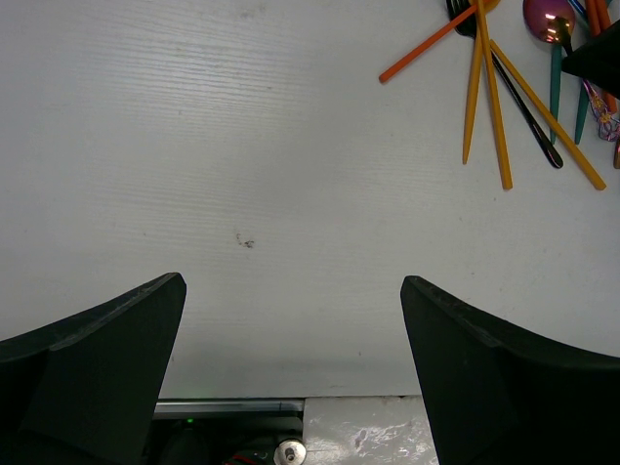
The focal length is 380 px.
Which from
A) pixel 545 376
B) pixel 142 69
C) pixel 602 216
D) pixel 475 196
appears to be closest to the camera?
pixel 545 376

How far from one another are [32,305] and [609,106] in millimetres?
542

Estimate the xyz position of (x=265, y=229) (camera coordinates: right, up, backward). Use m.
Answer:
(-0.038, 0.003, -0.322)

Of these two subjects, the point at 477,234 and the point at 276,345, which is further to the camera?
the point at 477,234

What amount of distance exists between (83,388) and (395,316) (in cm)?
30.0

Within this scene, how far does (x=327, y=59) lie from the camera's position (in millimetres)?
319

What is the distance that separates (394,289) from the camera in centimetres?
34.7

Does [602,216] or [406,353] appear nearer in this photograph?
[406,353]

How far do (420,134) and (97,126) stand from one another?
0.266m

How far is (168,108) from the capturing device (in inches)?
11.82

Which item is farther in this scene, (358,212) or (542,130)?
(542,130)

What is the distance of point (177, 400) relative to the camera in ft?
1.061

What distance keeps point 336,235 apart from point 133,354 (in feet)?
0.792

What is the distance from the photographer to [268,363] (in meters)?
0.333

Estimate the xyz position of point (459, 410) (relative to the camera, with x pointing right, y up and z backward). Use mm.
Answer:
(38, -45, -95)

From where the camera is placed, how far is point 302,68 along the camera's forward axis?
1.036ft

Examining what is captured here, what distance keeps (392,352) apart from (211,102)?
0.269m

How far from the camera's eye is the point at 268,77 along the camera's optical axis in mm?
312

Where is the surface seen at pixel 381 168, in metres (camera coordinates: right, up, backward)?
(0.062, 0.056, -0.335)

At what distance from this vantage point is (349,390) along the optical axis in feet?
1.141

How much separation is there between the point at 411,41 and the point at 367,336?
0.860 feet

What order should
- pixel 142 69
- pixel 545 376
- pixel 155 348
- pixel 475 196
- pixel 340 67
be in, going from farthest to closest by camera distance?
pixel 475 196 → pixel 340 67 → pixel 142 69 → pixel 155 348 → pixel 545 376

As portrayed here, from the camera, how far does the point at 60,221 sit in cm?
29.3
